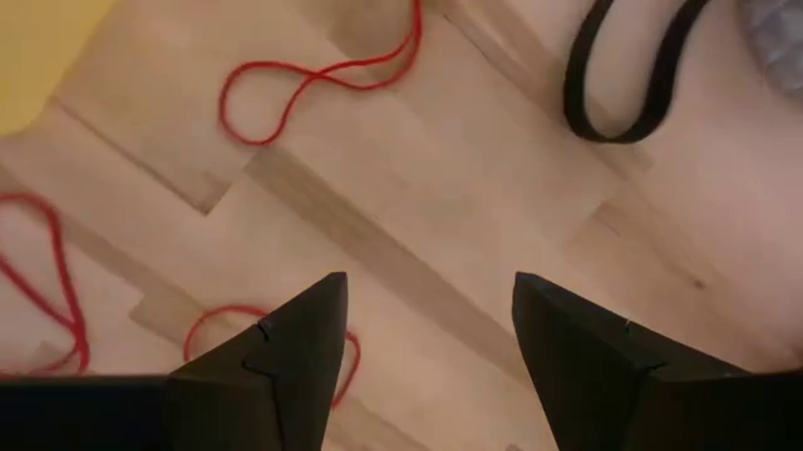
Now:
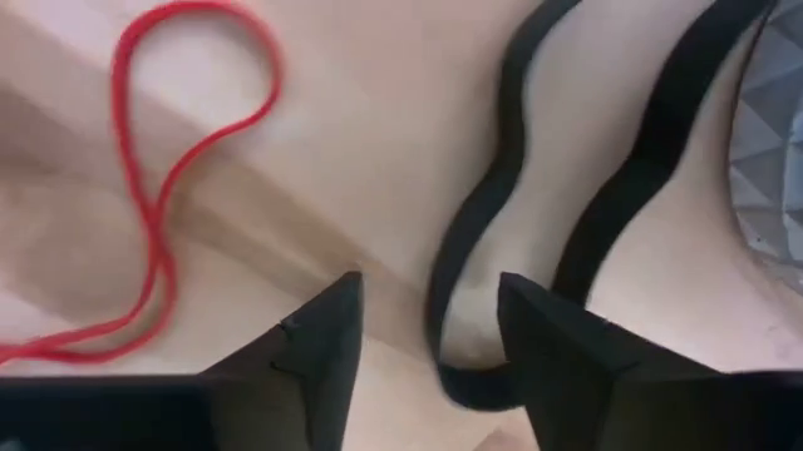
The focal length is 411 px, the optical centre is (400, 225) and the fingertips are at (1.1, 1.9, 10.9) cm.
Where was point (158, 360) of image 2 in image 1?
[397, 100]
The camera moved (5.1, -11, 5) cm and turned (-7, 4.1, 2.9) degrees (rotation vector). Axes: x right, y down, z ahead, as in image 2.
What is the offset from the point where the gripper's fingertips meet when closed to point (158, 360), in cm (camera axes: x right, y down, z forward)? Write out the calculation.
Same point in image 1: (397, 100)
Lens distortion: small
Without the rotation = (397, 100) rotated by (7, -4.1, -2.9) degrees = (359, 43)
Shift in y = 43 - 360 = -317 px
Pixels from centre = 43 - 225 = -182 px
Depth = (focal length * move down - pixels from centre * move ahead) / shift = (411 * (-11) - (-182) * 5) / (-317) = (-4521 - (-910)) / (-317) = -3611 / (-317) = 11.4 cm
Right of the camera = (x - centre x) * depth / focal length = (158 - 400) * 11.4 / 411 = -6.7 cm
Down from the camera = (y - centre y) * depth / focal length = (360 - 225) * 11.4 / 411 = 3.7 cm
From the fingertips = (right, down, depth) - fingertips = (-6.7, 3.7, 11.4) - (1.1, 1.9, 10.9) = (-7.8, 1.8, 0.5) cm
If I closed now, would that point be between the fingertips? no
